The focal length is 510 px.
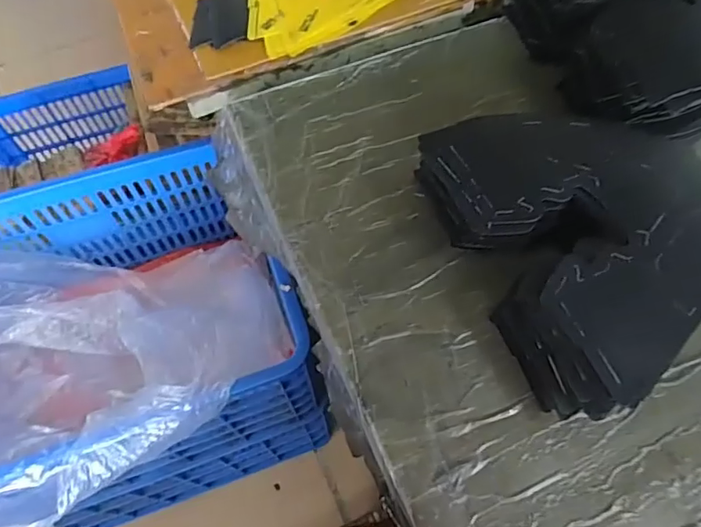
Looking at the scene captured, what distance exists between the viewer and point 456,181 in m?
0.446

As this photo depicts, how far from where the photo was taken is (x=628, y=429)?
1.375 ft

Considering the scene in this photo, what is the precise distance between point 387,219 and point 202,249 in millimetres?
570

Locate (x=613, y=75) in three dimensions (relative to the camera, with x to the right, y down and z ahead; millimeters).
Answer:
(254, -181, 494)

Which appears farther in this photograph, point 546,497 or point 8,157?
point 8,157

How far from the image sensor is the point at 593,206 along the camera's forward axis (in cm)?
42.6

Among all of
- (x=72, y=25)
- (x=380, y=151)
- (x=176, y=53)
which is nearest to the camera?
(x=380, y=151)

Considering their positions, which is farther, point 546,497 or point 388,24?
point 388,24

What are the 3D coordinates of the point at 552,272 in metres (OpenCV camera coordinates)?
(0.159, 0.008, 0.399)

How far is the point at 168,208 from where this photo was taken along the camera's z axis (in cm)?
88.2

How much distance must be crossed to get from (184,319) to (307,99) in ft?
1.036

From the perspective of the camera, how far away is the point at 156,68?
2.049ft

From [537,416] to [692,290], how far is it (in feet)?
0.504

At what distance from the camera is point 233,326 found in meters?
0.681

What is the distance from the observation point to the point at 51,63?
1.663 metres

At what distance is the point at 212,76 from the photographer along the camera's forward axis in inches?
24.24

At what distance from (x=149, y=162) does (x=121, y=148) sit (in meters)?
0.267

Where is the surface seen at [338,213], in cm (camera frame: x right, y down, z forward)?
(-1.2, -5.0, 50.9)

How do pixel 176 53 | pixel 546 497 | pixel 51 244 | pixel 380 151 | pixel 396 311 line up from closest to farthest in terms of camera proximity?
pixel 546 497 < pixel 396 311 < pixel 380 151 < pixel 176 53 < pixel 51 244

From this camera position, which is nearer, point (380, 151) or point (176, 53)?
point (380, 151)

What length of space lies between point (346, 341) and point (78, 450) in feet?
1.189

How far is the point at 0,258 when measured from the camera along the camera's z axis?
0.810 m

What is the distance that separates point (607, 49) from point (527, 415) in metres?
0.359
